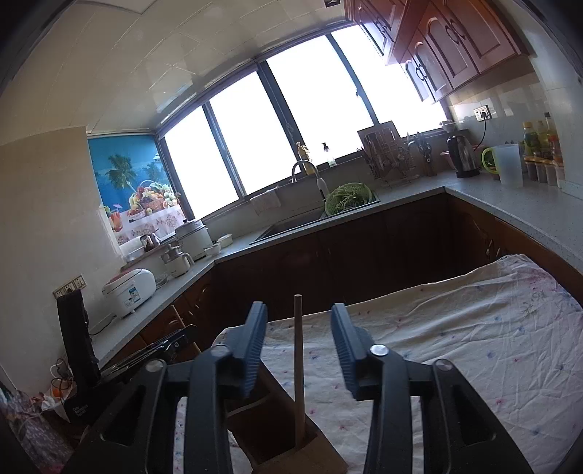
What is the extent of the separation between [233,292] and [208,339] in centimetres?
38.8

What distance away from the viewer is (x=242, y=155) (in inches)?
73.61

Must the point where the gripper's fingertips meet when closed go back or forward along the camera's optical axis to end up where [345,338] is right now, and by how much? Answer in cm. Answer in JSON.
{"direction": "back", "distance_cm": 4.2}

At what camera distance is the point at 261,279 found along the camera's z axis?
136.1cm

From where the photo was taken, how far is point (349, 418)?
23.6cm

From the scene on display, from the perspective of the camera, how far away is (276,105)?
1603mm

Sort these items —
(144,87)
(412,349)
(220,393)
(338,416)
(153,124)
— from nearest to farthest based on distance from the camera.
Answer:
(220,393), (338,416), (412,349), (144,87), (153,124)

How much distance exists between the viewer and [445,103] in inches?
47.19

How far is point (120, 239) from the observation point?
1.365 metres

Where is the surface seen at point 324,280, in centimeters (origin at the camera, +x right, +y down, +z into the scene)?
(15.7, 17.0, 125.8)

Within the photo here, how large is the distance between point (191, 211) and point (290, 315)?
5.095 ft

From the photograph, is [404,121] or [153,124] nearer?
[404,121]

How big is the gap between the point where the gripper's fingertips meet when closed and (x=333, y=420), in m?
0.235

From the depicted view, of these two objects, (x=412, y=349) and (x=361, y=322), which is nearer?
(x=412, y=349)

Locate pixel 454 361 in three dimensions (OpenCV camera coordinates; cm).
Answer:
(22.8, 16.1, 23.5)

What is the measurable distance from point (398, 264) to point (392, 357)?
3.788 ft

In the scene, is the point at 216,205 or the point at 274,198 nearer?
the point at 274,198

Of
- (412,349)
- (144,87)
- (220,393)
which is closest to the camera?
(220,393)

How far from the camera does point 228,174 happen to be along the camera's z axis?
1946 mm

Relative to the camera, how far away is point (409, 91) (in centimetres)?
127.5

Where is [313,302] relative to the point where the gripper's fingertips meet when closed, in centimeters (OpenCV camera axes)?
(10.3, 27.8, 120.8)

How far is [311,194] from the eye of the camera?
1.617 metres

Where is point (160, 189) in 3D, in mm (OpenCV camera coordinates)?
(-1352, -605, 1883)

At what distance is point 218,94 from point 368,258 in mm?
1977

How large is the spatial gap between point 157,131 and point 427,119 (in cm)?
264.4

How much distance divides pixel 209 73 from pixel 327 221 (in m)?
1.731

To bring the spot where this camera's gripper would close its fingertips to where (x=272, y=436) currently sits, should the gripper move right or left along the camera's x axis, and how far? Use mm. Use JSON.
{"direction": "left", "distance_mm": 24}
